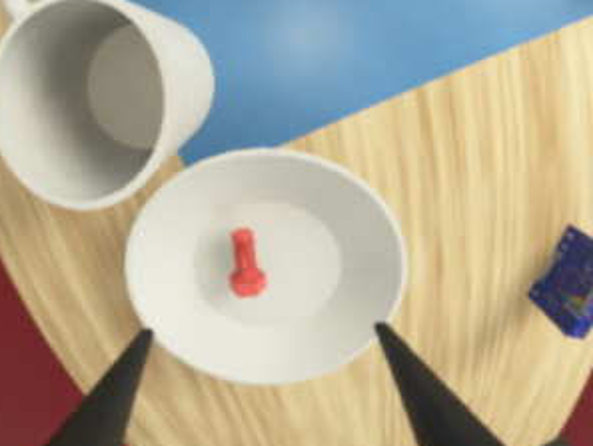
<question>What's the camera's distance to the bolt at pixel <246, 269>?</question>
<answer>7.8 inches.</answer>
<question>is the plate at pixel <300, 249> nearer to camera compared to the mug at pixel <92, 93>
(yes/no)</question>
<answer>No.</answer>
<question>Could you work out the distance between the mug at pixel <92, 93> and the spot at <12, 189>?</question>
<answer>3.7 inches.</answer>
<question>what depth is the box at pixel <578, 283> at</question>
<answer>8.2 inches.</answer>
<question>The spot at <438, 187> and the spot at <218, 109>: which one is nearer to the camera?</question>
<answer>The spot at <218, 109>.</answer>
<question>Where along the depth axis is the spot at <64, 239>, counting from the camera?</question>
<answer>8.0 inches.</answer>
